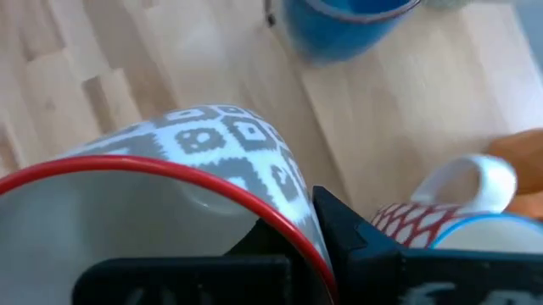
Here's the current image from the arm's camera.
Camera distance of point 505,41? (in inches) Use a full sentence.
Looking through the camera, point 505,41 is about 9.6 in away.

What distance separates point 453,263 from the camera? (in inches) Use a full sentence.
Along the camera's viewing axis, point 453,263 is 1.4 in out.

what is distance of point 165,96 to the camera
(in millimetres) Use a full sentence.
Point 165,96 has a depth from the camera of 284 mm.

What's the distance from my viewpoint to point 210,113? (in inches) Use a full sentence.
Measured from the camera, point 210,113 is 4.0 in away.

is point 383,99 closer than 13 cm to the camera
No.

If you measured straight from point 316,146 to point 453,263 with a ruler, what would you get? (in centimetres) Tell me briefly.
Straight-line distance, point 316,146 to point 453,263: 25.1 cm.

